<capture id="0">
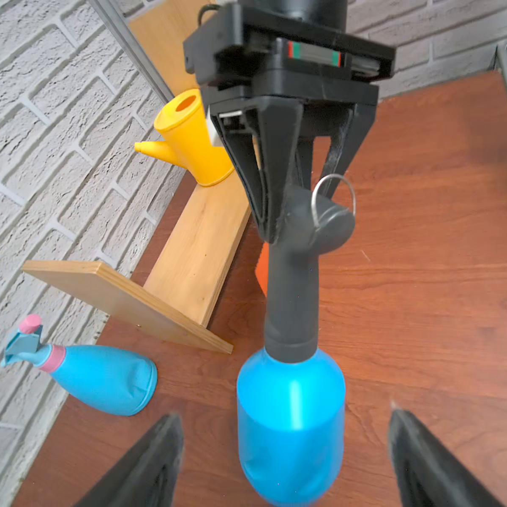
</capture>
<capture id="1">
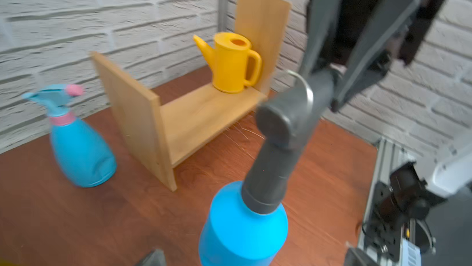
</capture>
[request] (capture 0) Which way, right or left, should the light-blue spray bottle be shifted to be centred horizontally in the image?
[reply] Right
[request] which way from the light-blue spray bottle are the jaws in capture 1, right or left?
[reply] Right
